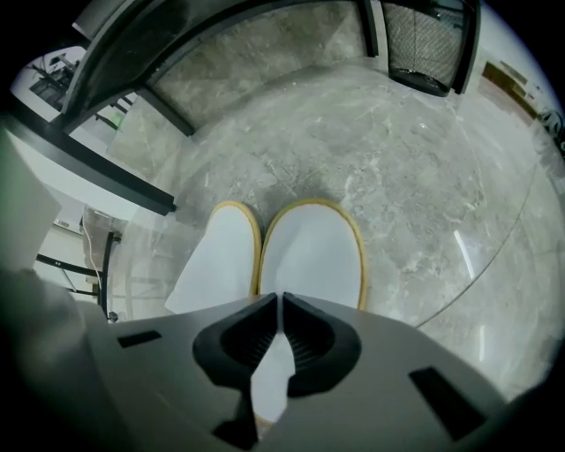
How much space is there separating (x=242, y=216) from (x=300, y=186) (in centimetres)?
8.4

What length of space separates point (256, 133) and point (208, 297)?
0.318 m

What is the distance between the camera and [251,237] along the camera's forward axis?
15.5cm

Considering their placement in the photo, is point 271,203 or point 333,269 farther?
point 271,203

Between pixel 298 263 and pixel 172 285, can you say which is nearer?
pixel 298 263

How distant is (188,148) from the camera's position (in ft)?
1.323

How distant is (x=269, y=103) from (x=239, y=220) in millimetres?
363

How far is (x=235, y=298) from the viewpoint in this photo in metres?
0.145

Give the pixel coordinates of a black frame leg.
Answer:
(98, 172)

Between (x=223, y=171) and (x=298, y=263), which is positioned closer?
(x=298, y=263)

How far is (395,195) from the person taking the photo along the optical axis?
0.123 metres

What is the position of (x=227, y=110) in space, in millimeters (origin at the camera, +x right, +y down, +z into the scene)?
(-217, -457, 399)

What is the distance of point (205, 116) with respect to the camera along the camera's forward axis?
0.440 meters

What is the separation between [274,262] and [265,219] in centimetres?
6.0

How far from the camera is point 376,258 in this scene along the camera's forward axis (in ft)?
0.374

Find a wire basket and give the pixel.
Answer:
[425, 45]

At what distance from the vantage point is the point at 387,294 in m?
0.100

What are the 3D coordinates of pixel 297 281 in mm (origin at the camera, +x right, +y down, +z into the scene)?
(14, 54, 129)

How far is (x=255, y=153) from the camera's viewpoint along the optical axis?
0.228 metres
